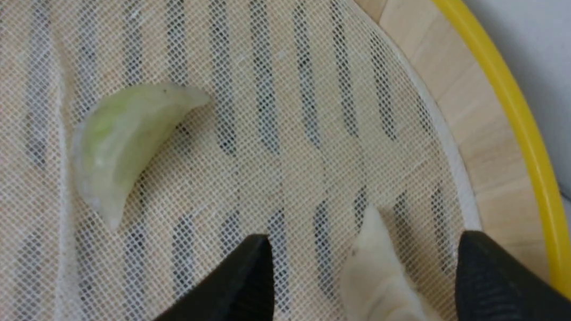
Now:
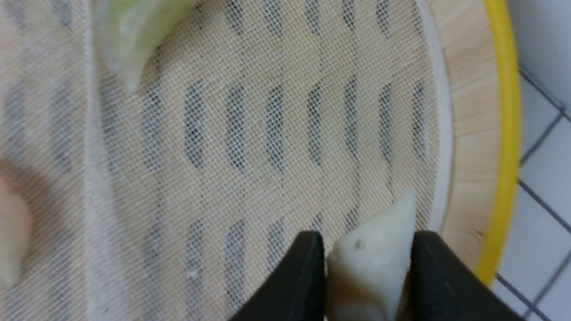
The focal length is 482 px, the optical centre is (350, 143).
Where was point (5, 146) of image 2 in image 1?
out of view
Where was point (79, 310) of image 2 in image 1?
out of view
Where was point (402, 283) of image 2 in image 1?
moved
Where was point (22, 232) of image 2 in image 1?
out of view
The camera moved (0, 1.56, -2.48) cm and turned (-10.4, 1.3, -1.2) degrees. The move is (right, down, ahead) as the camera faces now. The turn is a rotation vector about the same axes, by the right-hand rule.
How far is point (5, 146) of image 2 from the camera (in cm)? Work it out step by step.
Match in image 1: out of view, so can't triangulate
Estimated depth: about 15.7 cm
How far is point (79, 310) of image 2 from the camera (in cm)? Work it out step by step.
Match in image 1: out of view, so can't triangulate
Estimated depth: about 15.7 cm
